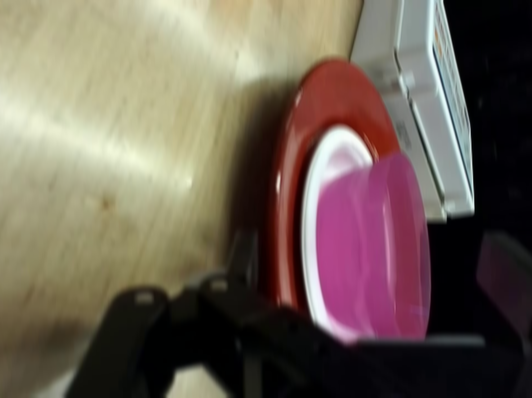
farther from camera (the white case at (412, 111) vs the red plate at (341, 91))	The white case
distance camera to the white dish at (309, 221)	18.4 cm
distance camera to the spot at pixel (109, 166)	13.0 cm
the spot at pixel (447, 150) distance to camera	35.9 cm
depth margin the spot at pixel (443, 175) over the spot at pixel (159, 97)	23.3 cm
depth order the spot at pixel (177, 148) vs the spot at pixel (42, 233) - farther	The spot at pixel (177, 148)
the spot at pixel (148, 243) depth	13.9 cm
